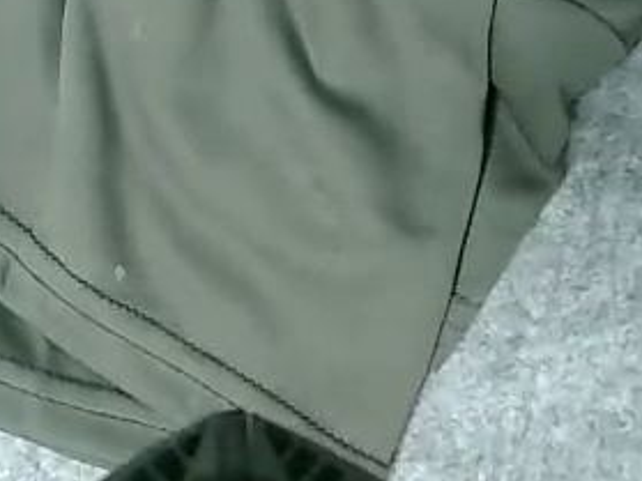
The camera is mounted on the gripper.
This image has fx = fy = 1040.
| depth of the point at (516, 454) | 237 mm |
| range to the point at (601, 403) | 233 mm |
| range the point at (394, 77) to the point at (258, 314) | 62 mm |
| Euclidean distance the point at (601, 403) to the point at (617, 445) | 10 mm |
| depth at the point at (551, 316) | 234 mm |
